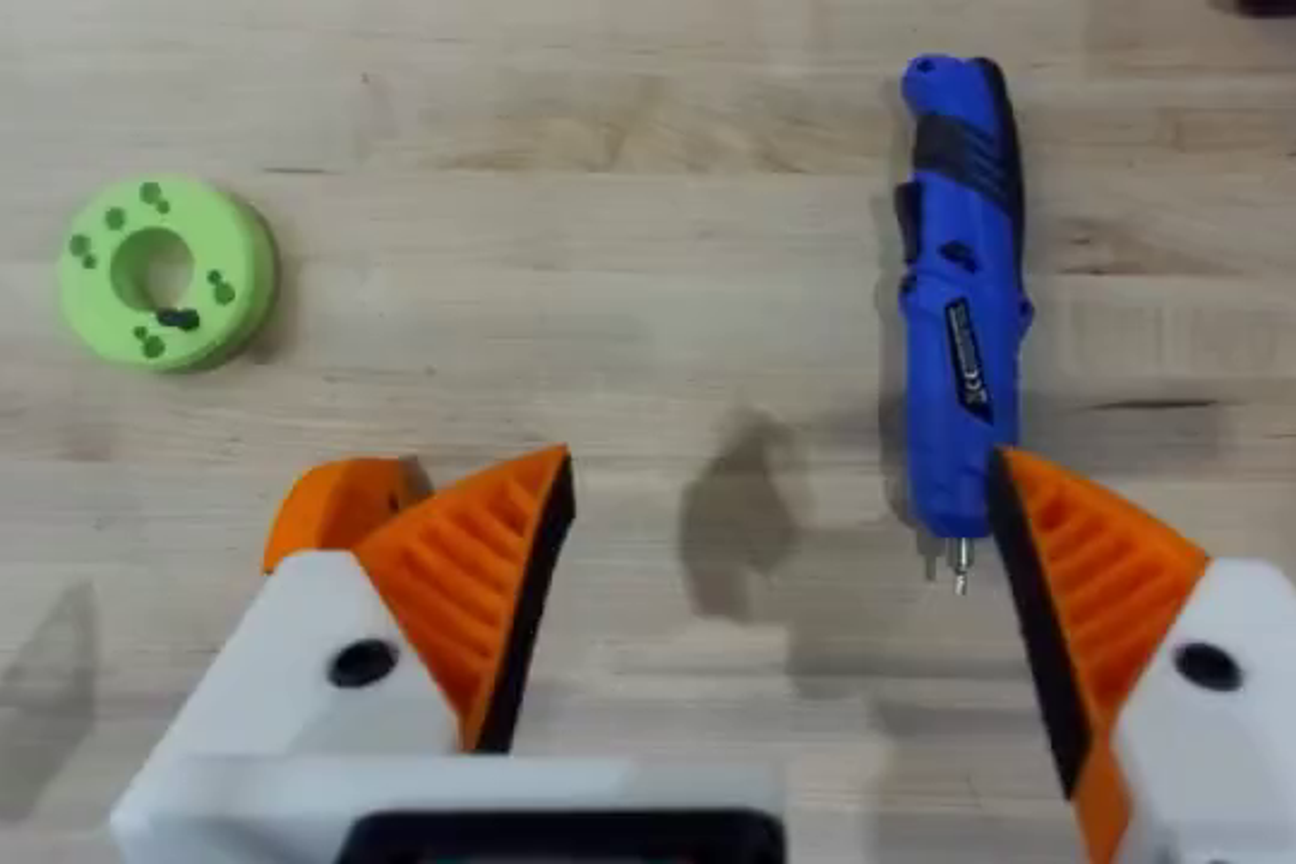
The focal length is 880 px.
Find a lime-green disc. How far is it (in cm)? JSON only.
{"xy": [152, 212], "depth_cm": 39.0}
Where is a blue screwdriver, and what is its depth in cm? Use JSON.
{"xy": [963, 301], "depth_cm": 35.7}
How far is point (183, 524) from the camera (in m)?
0.40
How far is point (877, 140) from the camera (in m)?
0.40
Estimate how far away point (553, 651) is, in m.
0.39
